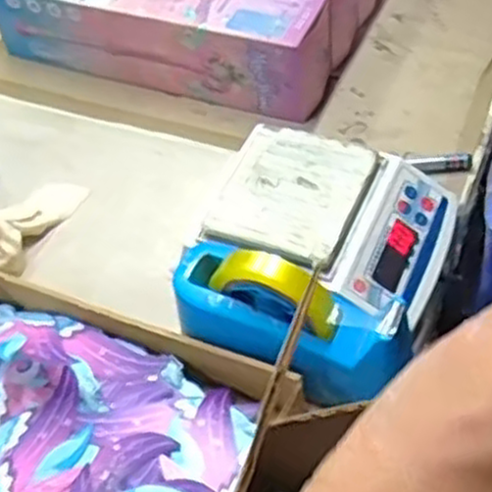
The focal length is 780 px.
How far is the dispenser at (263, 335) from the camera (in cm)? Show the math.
Edge pixels: (173, 281), (412, 358)
Physical size ≈ 20.6 cm
Size in the image = √((412 − 173)² + (358 − 281)²) = 251 px
Distance = focal length × physical size ÷ size in the image = 780 × 20.6 ÷ 251 = 64.0 cm
